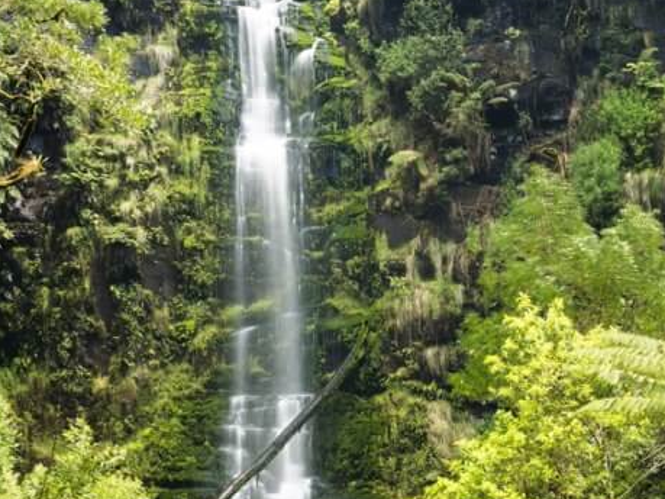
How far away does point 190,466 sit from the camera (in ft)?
84.3

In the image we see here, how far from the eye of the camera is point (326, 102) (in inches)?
1242

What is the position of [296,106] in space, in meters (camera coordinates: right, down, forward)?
(-0.94, -4.22, 31.83)

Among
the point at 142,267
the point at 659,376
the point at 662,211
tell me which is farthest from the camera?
the point at 142,267

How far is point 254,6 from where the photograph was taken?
111 feet

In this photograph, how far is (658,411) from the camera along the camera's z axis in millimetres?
7899

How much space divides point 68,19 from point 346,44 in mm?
15749

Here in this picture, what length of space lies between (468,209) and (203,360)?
26.1 feet

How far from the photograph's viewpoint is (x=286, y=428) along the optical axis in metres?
26.1

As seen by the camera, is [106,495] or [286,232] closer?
[106,495]

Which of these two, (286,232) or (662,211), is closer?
(662,211)

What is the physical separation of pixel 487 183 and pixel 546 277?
9.42 metres

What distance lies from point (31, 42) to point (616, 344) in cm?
912

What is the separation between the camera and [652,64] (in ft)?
85.2

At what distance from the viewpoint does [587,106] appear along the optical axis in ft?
88.9

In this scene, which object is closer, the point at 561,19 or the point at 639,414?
the point at 639,414

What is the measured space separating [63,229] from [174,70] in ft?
21.2

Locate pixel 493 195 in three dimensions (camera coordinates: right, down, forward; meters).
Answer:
(4.29, -1.47, 27.43)

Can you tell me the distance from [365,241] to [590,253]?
11.4 m

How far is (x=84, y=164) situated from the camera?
2673cm

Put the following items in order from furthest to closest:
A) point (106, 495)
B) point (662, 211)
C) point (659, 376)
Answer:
point (662, 211), point (106, 495), point (659, 376)

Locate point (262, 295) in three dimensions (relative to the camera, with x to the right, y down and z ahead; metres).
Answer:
(-1.78, 1.26, 29.00)

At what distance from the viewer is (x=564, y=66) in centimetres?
2813
